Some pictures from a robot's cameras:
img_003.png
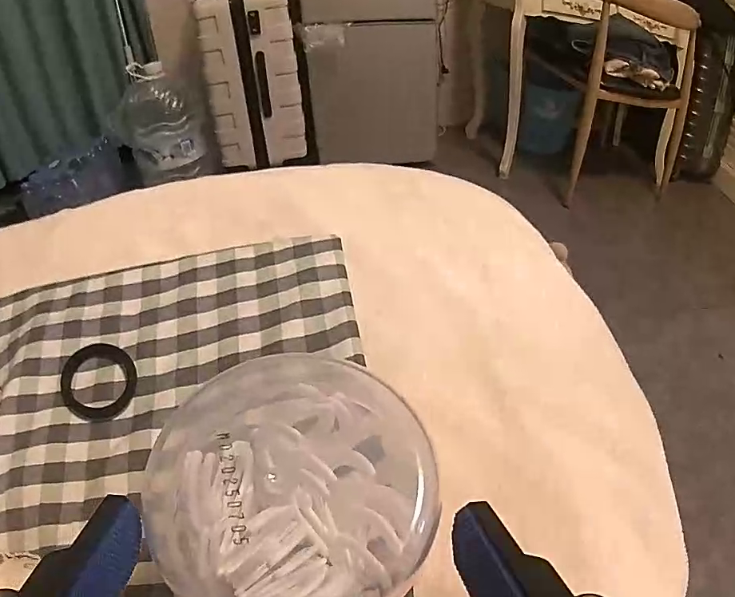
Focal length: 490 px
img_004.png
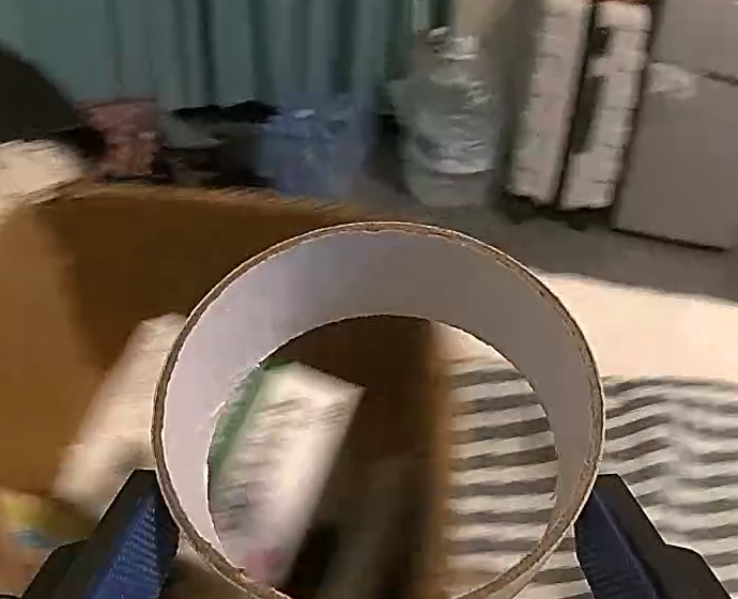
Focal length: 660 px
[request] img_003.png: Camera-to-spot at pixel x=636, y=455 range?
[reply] Around 17.6 centimeters.
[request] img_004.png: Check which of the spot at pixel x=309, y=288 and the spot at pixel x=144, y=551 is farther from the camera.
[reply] The spot at pixel x=309, y=288.
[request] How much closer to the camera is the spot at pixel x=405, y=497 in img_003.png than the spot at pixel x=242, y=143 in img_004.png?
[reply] 175.6 centimeters.
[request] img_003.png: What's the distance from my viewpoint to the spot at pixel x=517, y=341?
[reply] Around 21.3 centimeters.
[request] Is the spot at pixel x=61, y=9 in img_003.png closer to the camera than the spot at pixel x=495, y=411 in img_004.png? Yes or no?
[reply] No.
